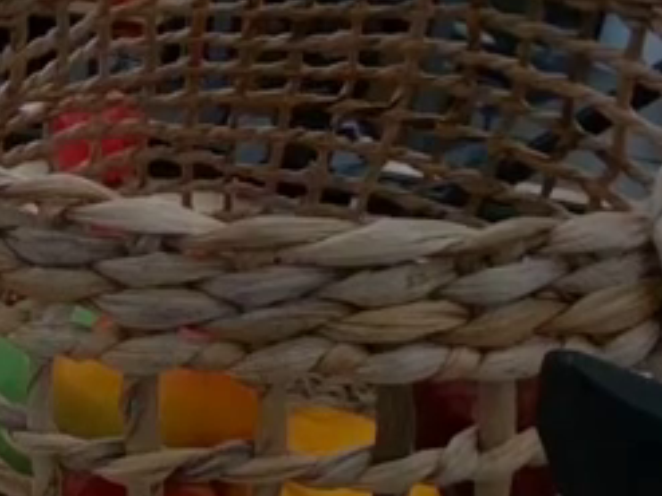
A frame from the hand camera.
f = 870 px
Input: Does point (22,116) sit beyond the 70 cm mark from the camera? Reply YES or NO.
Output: NO
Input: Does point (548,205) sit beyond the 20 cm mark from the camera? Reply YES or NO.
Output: YES
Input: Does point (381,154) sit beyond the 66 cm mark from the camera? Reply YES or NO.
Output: NO
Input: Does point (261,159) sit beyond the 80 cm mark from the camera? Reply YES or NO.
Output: NO
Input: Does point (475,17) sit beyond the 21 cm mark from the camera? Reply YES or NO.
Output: YES
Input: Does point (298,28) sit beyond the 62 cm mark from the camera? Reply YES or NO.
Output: NO
